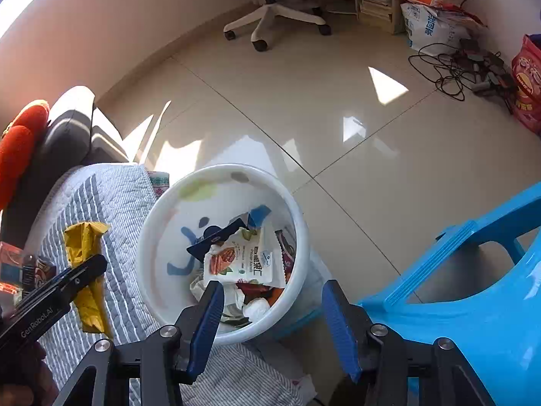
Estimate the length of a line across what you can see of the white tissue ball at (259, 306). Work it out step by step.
Physical size ~ 3.2 cm
Edges: (246, 317), (267, 301)
Apparent size = sqrt((267 - 246)**2 + (317 - 301)**2) = 26 px
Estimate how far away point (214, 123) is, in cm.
73.4
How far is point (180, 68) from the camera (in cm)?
98.4
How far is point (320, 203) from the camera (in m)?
0.547
